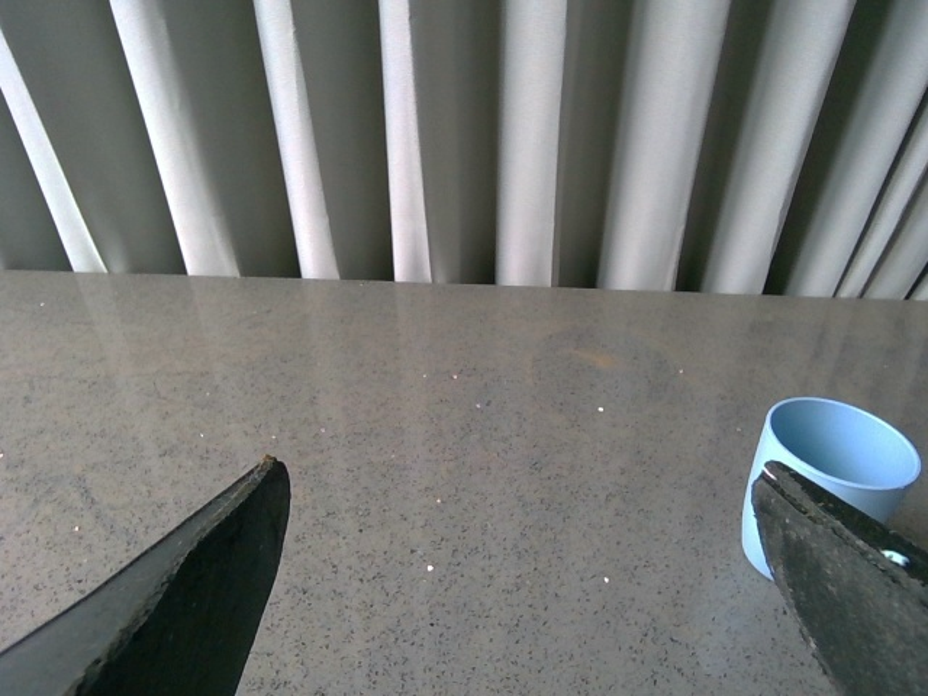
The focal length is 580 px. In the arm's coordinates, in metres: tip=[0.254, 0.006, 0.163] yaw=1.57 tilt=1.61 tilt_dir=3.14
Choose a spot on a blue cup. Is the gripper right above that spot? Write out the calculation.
Blue cup: pixel (835, 442)
Spot straight below the gripper: below the picture
Error right in the picture: about 0.231 m
Error up in the picture: about 0.213 m
Picture right, in the arm's axes = (cos(yaw), sin(yaw)) = (cos(1.57), sin(1.57)) = (0.001, 1.000)
Picture up, in the arm's axes = (-sin(yaw), cos(yaw)) = (-1.000, 0.001)
Move = error right * picture right + error up * picture up = 0.231 * (0.001, 1.000) + 0.213 * (-1.000, 0.001) = (-0.213, 0.231) m
Target = tip + move = (0.254, 0.006) + (-0.213, 0.231) = (0.041, 0.237) m
Length of the move = sqrt((-0.213)^2 + 0.231^2) = 0.314 m
Lined up (within 0.02 m)? 0.314 >= 0.02, so no
